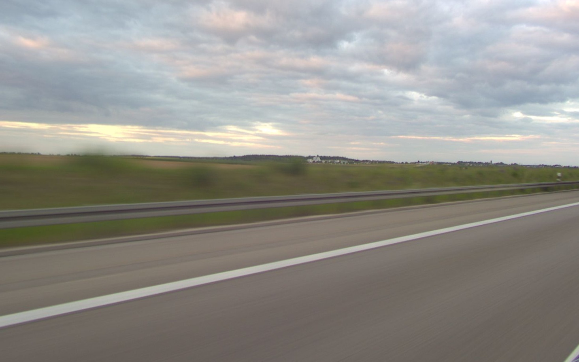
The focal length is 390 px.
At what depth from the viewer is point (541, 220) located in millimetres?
12038

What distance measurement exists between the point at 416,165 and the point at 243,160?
11703mm

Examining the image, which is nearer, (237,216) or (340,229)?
(340,229)

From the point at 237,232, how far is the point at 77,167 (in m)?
5.28

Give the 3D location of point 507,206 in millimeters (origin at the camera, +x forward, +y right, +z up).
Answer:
(16643, 8888, -984)

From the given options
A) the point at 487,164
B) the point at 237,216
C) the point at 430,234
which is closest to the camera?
the point at 430,234

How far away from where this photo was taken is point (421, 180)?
72.0 feet

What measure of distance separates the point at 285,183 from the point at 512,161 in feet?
86.6

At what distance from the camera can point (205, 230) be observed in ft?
30.1

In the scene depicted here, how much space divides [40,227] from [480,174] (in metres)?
27.6

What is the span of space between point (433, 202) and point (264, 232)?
1036 centimetres

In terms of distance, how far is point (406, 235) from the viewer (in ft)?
29.7

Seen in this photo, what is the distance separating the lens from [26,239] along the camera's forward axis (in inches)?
281

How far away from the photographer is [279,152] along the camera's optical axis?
53.5ft

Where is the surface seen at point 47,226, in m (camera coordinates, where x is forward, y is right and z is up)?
(7.61, -4.85, -0.89)

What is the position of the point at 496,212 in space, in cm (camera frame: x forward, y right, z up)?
(1415, 718, -106)

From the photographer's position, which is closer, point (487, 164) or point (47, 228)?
point (47, 228)

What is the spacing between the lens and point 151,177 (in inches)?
462

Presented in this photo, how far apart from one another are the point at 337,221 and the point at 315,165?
19.9 ft

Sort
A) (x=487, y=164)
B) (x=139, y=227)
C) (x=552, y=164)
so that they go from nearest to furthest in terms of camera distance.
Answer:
1. (x=139, y=227)
2. (x=487, y=164)
3. (x=552, y=164)

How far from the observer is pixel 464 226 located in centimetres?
1077

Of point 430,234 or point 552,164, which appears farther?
point 552,164

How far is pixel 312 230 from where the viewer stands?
31.2ft
